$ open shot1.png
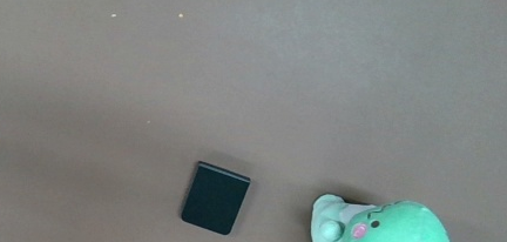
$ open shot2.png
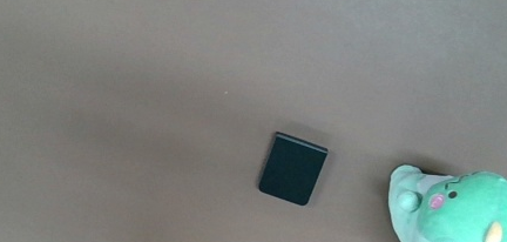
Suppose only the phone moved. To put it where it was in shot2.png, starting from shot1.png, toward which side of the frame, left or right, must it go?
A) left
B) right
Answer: B
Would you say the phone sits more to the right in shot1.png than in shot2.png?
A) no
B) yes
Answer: A
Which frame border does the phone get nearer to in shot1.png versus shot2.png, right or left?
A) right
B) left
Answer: B
